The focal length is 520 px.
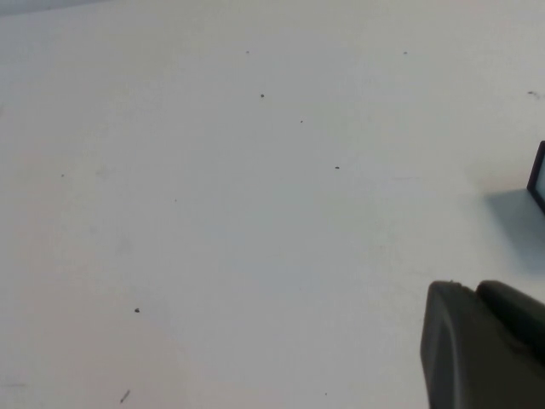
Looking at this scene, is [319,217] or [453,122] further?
[453,122]

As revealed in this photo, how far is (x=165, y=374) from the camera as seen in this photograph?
24.4cm

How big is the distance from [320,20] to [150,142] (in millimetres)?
252

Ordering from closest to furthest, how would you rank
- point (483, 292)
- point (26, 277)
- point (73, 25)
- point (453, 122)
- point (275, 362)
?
point (483, 292)
point (275, 362)
point (26, 277)
point (453, 122)
point (73, 25)

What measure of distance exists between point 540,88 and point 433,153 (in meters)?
0.131

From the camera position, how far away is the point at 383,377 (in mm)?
237

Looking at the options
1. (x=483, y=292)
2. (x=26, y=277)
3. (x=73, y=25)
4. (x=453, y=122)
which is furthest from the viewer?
(x=73, y=25)

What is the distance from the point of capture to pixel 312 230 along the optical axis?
31.0 cm

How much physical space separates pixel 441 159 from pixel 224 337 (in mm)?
196

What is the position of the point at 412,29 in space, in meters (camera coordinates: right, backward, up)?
(0.140, -0.509, 0.182)

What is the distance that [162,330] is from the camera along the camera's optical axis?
262mm

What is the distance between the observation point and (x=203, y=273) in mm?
289

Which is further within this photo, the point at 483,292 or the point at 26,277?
the point at 26,277

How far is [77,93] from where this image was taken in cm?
45.1

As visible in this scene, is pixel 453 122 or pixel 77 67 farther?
pixel 77 67

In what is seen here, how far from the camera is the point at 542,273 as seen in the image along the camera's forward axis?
27.6 centimetres

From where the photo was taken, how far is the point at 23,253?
1.012 feet

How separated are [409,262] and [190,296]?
12.1 centimetres

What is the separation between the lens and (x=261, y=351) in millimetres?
250

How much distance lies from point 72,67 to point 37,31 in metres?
0.107

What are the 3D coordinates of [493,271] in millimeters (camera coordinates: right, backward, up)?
(120, -279, -30)

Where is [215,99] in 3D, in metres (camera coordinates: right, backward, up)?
(-0.045, -0.432, 0.098)

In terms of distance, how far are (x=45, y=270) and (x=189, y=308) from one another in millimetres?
91
